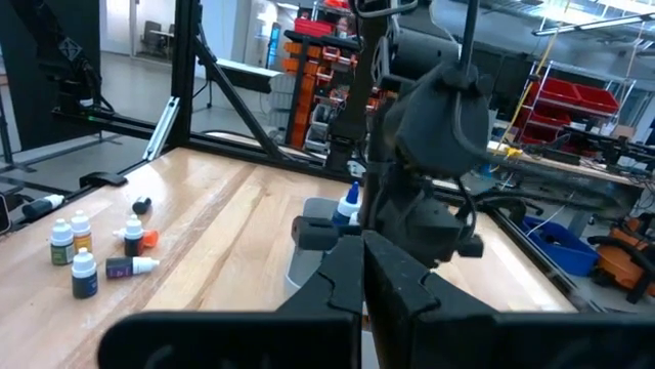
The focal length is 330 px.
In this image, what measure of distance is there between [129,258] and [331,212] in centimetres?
23.6

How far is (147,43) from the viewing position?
432.5cm

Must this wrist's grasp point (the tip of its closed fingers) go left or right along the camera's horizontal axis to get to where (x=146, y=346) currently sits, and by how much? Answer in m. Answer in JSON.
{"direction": "left", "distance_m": 0.030}

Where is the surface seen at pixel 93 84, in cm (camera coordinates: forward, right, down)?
(73.1, -52.4, -22.6)

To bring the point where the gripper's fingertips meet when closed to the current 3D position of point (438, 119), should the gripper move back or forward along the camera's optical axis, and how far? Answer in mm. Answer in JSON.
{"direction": "forward", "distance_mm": 114}

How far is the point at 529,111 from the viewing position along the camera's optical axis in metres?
3.597

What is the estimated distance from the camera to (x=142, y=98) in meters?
3.349

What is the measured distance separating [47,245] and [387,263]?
43.1 cm

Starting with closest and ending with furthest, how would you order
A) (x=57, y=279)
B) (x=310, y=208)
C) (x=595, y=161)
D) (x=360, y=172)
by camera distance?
(x=57, y=279)
(x=310, y=208)
(x=360, y=172)
(x=595, y=161)

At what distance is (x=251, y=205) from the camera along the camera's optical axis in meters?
0.550

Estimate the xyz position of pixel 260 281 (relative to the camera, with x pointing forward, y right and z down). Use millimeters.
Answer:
(382, -79, 109)

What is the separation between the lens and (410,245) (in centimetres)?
25.3

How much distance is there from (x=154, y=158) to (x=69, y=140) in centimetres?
265.8

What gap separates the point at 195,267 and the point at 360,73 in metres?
0.427

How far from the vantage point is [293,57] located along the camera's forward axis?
8.096 ft

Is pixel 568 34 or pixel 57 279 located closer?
pixel 57 279

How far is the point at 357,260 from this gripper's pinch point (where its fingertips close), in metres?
0.029

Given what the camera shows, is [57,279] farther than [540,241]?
No

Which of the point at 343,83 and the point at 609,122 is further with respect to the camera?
the point at 609,122

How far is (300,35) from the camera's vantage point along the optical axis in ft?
7.645

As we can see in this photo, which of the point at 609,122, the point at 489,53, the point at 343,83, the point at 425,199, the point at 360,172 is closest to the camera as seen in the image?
the point at 425,199

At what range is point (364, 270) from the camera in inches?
3.42

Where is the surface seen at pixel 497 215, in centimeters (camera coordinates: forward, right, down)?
(72.6, 37.1, 6.4)

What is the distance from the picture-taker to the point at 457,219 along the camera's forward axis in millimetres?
262

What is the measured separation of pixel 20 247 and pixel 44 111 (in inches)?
100.94

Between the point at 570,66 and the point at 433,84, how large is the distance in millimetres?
5052

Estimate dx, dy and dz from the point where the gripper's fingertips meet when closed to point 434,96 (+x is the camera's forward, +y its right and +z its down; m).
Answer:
(0.114, 0.060, -0.079)
